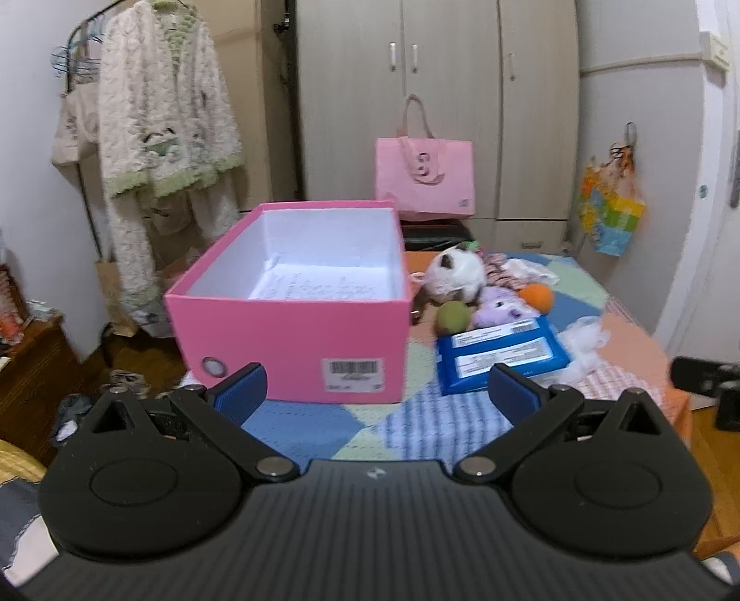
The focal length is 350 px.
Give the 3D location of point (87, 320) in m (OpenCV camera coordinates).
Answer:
(-1.238, 0.151, 1.104)

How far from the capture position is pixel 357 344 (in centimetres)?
25.7

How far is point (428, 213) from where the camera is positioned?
1055 millimetres

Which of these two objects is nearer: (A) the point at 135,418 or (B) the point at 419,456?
(A) the point at 135,418

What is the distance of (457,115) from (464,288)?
883 millimetres

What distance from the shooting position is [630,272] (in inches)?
33.87

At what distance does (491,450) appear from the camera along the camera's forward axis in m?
0.067

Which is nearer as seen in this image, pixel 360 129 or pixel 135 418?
pixel 135 418

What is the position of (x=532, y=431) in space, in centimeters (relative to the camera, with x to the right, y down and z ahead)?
(3.9, 3.6, 7.3)

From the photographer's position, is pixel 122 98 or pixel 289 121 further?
pixel 289 121

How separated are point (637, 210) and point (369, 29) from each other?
3.291 ft

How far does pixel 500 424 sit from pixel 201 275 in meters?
0.326

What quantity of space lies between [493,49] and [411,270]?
957 mm

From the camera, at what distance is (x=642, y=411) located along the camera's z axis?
2.74 inches

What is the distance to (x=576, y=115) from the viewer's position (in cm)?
104.3

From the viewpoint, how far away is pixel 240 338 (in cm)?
26.3

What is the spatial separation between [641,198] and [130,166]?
1410 mm

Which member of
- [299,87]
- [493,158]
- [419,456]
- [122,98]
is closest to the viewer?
[419,456]

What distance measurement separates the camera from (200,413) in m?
0.077

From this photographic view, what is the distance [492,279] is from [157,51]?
40.65 inches

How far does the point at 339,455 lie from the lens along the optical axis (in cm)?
24.8

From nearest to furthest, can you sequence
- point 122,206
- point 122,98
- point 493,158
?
point 122,98
point 122,206
point 493,158

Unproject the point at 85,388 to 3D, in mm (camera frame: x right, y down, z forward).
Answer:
(-1215, 432, 1024)
